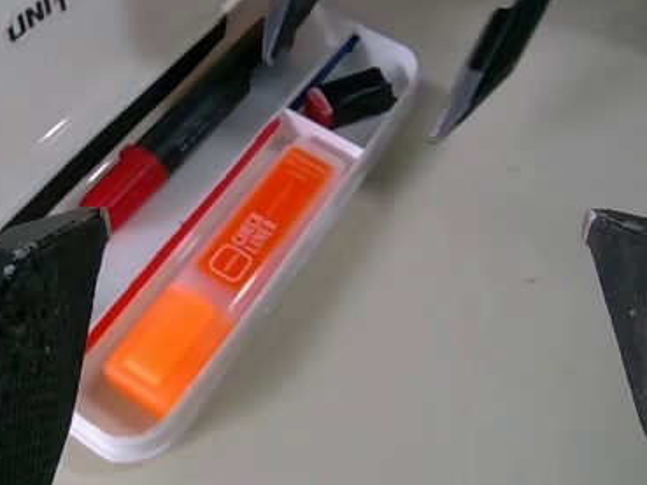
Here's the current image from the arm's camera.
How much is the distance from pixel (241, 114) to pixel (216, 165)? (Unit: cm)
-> 2.8 centimetres
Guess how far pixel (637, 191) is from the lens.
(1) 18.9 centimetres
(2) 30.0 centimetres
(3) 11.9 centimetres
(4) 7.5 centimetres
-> (2) 30.0 centimetres
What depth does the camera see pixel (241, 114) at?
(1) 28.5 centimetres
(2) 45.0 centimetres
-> (1) 28.5 centimetres
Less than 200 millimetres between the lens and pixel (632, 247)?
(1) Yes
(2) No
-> (1) Yes
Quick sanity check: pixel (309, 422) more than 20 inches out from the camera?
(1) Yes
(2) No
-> (2) No
